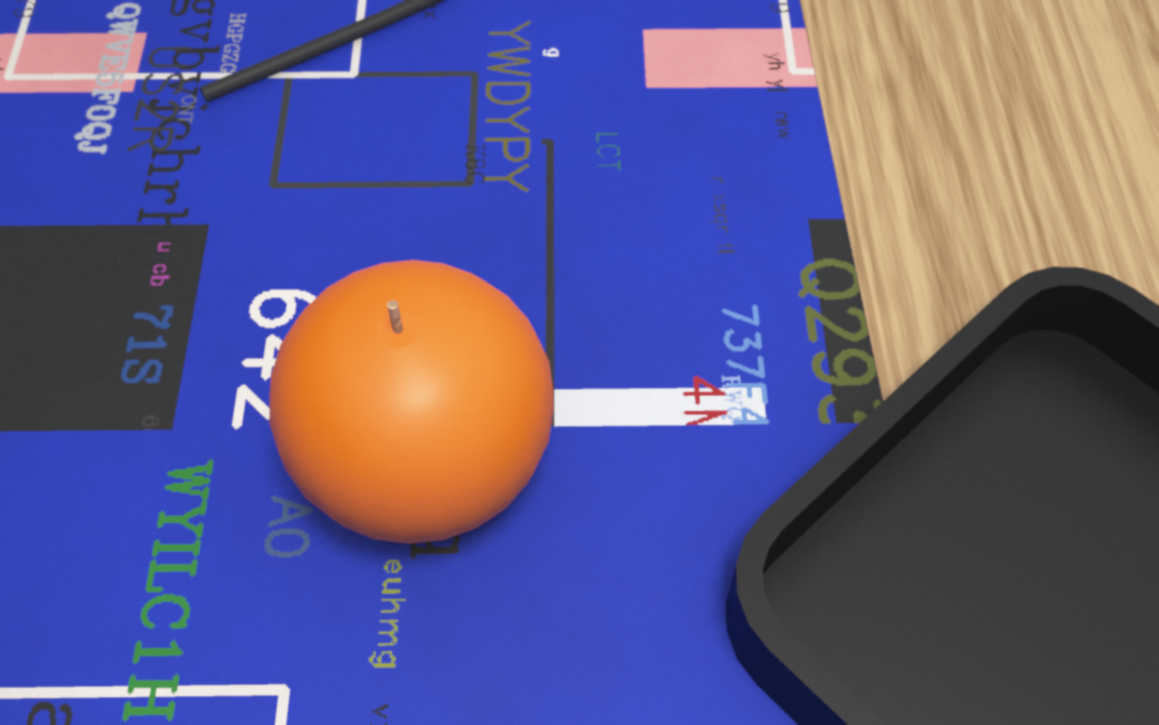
- Can you tell how far point (1009, 456) is from the camera, in m?
- 0.346 metres
- Report the depth value at point (554, 394). Use m.
- 0.361 metres
- So how far away from us is point (1040, 689) in this picture, in m?
- 0.312 metres
- What depth does the camera see point (402, 309) at, in m?
- 0.296 metres
